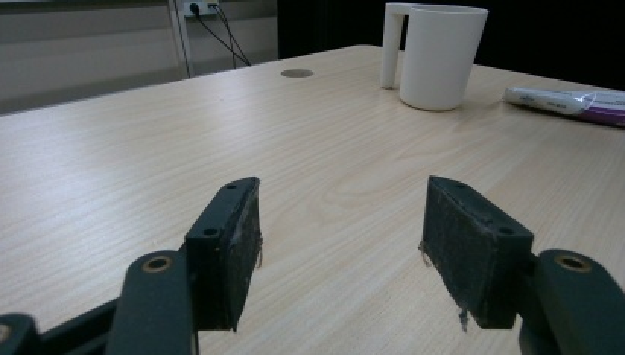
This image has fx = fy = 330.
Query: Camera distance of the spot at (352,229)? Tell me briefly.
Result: 19.5 centimetres from the camera.
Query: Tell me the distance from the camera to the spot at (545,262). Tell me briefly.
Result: Maybe 6.3 centimetres.
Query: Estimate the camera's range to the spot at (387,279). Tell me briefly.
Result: Approximately 16.3 centimetres.
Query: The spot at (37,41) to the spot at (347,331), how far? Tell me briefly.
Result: roughly 155.3 centimetres
